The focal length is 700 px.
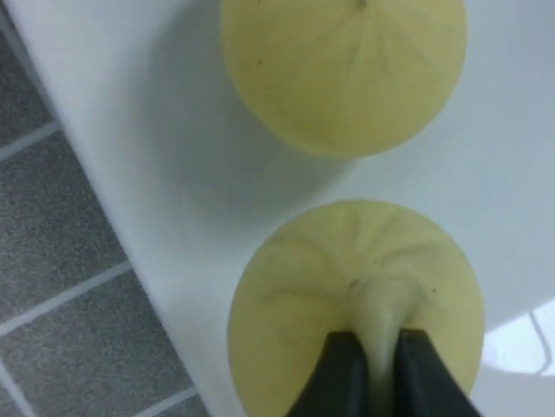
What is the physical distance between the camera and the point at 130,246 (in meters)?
0.170

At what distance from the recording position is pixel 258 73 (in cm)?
13.8

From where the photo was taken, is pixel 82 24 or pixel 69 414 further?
pixel 69 414

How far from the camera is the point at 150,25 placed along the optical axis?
0.548 feet

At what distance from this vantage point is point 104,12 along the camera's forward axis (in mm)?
164

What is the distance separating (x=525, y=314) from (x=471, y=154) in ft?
0.153

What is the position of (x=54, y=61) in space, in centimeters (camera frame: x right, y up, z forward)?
(-4.9, 3.3, 16.1)

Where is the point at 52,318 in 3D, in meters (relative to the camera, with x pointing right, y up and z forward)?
(-0.057, -0.028, 0.189)

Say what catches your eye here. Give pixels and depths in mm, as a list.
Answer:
- pale yellow bun (342, 27): 131 mm

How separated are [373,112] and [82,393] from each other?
0.113 meters

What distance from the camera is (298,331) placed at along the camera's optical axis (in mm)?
117

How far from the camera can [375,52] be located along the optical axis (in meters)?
0.132

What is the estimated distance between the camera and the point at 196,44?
16.9 cm

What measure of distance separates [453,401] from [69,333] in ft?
0.414

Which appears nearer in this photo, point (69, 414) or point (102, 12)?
point (102, 12)

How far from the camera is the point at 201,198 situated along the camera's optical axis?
17.4cm

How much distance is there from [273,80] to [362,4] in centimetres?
2.2
